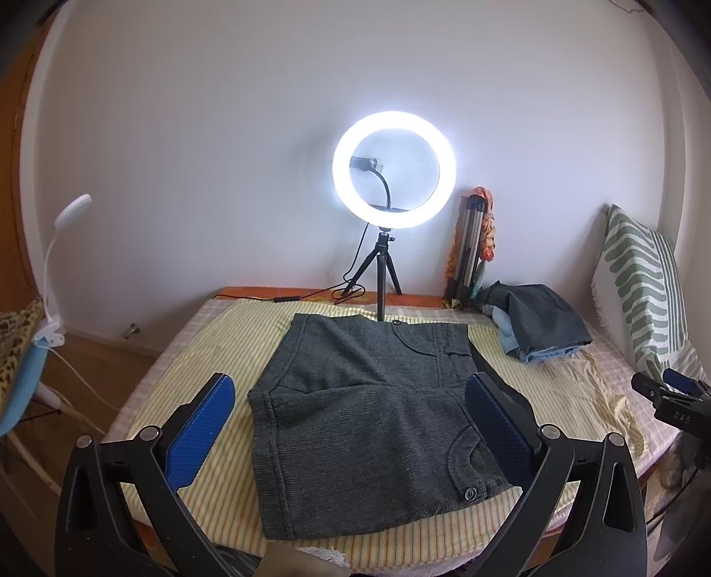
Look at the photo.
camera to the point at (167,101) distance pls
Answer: 473 millimetres.
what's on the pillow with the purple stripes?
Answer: the pillow's stripes are green rather than purple, and nothing is clearly resting on it.
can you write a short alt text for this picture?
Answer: a dark grey garment lies on a bed between two gripper arms, with a light on a tripod behind it.
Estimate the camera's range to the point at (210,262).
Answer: 706 millimetres.
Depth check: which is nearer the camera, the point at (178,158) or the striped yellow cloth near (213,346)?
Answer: The striped yellow cloth near (213,346).
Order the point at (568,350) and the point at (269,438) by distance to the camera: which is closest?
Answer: The point at (269,438).
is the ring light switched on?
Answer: yes, it's glowing bright white.
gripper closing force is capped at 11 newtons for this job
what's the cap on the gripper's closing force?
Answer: 11 newtons
